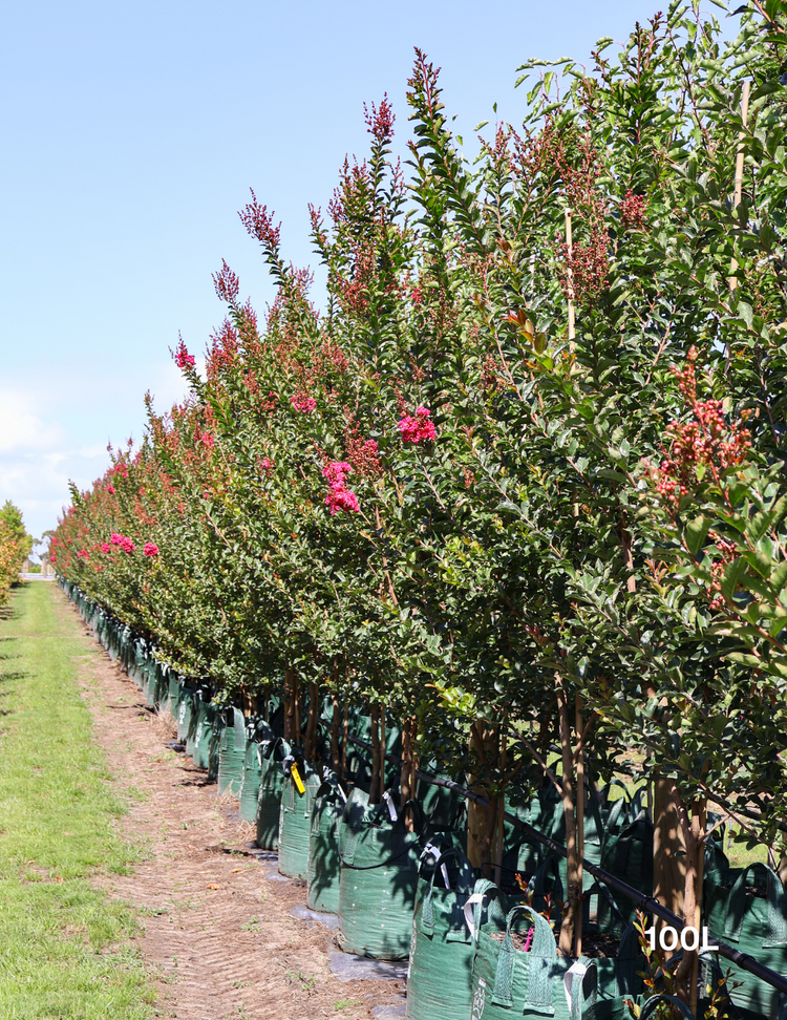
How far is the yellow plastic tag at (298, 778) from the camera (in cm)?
692.2
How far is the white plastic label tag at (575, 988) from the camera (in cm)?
345.5
